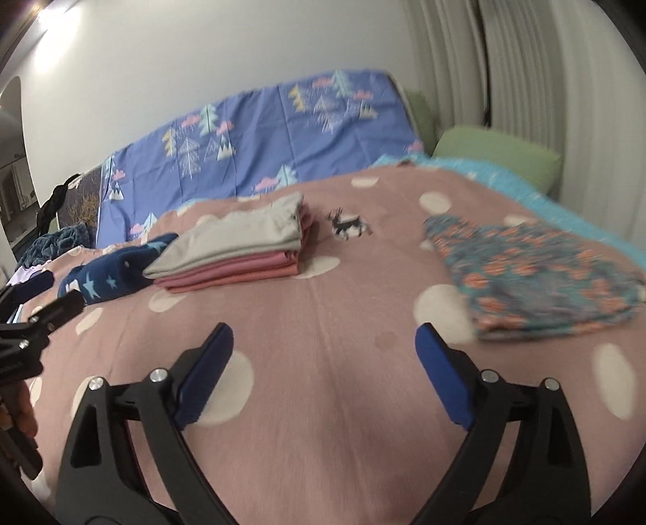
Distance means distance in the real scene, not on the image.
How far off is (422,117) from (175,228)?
109.7 cm

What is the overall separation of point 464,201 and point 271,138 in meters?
0.754

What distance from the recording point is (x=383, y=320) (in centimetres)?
18.7

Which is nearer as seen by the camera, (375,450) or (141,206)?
(375,450)

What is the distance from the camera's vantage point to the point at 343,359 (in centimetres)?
16.5

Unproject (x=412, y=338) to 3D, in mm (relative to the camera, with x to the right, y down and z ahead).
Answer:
(63, 59, 163)

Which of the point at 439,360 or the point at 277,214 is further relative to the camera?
the point at 277,214

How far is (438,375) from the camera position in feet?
0.263

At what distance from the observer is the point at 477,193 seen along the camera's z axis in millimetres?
463

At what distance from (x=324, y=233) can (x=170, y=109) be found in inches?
42.27

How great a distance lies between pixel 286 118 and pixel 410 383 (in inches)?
39.75

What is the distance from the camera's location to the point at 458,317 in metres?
0.163

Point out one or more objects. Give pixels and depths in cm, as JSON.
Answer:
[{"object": "floral teal-and-orange garment", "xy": [532, 274], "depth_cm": 15.4}]

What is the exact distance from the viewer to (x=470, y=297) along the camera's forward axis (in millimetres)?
159

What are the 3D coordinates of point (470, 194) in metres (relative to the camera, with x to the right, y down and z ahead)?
(0.322, -0.134, 0.466)

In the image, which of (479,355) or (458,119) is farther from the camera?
(458,119)

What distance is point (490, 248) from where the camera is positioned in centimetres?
22.2

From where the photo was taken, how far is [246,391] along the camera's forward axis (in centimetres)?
15.6
